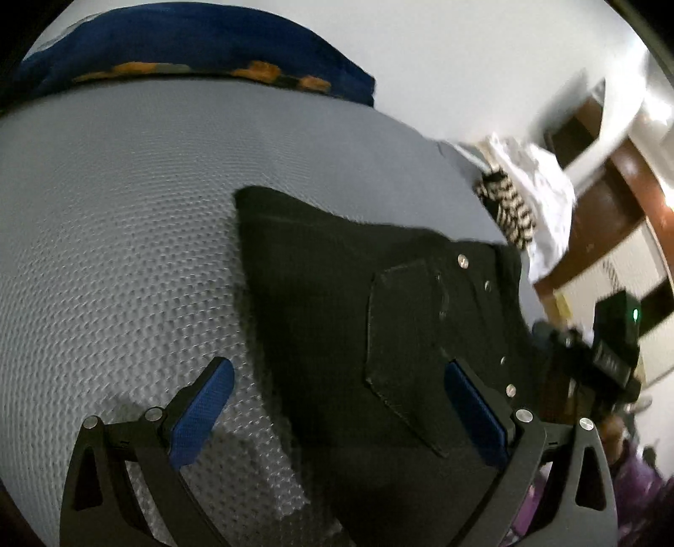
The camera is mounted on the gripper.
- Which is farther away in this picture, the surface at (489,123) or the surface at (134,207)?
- the surface at (489,123)
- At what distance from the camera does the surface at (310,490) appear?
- 3.8 inches
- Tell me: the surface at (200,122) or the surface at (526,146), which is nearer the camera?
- the surface at (200,122)
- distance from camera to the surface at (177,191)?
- 5.7 inches
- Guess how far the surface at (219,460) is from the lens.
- 3.4 inches
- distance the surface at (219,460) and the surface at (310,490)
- 1.8 inches
